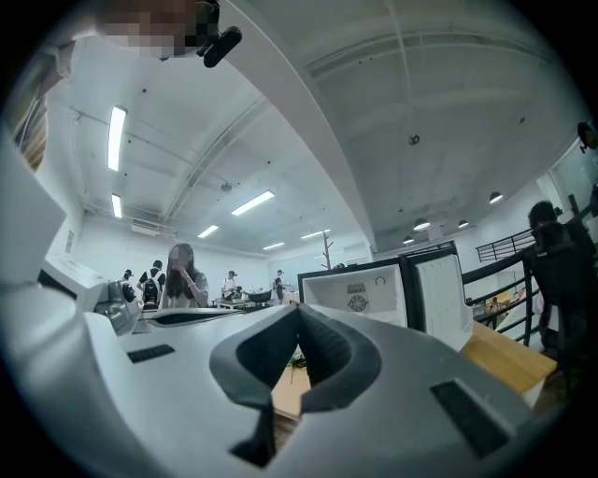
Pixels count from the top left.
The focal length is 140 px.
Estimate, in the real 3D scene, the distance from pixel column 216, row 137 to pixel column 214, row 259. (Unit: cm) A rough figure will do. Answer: 460 centimeters
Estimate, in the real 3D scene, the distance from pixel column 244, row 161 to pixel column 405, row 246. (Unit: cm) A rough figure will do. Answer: 634 centimeters
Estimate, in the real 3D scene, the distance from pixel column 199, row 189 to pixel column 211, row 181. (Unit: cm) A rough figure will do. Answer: 48 centimeters
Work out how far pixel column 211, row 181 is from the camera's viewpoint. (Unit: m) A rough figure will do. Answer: 2.84 meters
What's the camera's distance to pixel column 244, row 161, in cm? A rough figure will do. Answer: 252 centimeters
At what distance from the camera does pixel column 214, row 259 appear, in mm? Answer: 5055 millimeters
